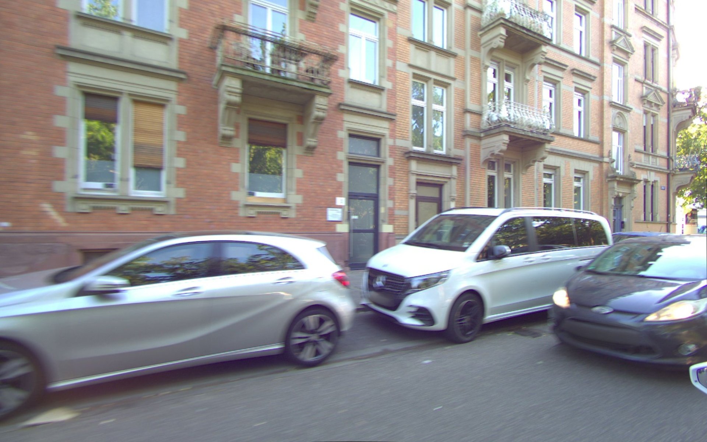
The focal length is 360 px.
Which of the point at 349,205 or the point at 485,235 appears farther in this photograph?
the point at 349,205

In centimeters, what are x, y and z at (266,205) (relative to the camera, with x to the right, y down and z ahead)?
(-234, -45, 944)

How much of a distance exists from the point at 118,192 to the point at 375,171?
692 cm

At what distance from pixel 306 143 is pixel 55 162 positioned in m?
5.44

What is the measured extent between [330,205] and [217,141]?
3393 mm

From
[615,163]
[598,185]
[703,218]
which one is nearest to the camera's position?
[598,185]

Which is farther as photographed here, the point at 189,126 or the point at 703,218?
the point at 703,218

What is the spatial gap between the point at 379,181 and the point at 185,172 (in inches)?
218

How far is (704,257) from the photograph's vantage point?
5.11 m

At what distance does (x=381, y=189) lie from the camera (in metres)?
11.4

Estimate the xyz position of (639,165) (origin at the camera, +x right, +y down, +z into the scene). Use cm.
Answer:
(1538, -305, 1970)

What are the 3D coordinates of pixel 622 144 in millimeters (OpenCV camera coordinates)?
(13721, -3923, 18645)

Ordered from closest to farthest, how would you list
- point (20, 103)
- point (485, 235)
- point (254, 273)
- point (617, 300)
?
1. point (254, 273)
2. point (617, 300)
3. point (485, 235)
4. point (20, 103)

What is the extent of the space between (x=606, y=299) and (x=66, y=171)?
378 inches

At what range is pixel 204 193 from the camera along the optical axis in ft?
28.6

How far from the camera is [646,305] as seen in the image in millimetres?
3933

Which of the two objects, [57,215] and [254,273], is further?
[57,215]

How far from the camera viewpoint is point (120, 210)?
788 cm

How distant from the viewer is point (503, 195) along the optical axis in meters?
15.0

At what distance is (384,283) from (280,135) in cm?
601

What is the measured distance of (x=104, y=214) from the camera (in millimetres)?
7737

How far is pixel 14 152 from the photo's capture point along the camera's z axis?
23.0ft

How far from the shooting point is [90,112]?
782 centimetres
